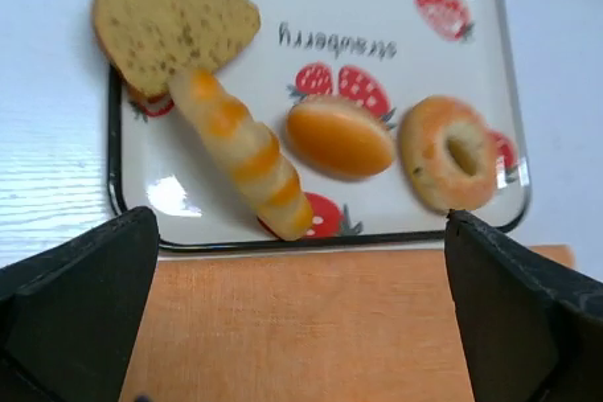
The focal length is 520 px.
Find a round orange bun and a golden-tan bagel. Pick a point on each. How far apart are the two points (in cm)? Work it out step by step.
Round orange bun: at (332, 131), depth ≈ 35.8 cm
Golden-tan bagel: at (447, 147), depth ≈ 42.2 cm
Difference in the image plane ≈ 9.6 cm
Depth difference = 42.2 - 35.8 = 6.4 cm
Total distance = √(difference in the image plane² + depth difference²) = √(9.6² + 6.4²) = 11.5 cm
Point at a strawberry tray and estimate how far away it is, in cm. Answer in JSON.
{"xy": [378, 19], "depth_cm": 44.9}
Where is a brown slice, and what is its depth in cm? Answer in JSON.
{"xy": [167, 15], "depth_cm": 33.4}
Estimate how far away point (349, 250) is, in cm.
38.6
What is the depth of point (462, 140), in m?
0.422
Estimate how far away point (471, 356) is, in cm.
12.3
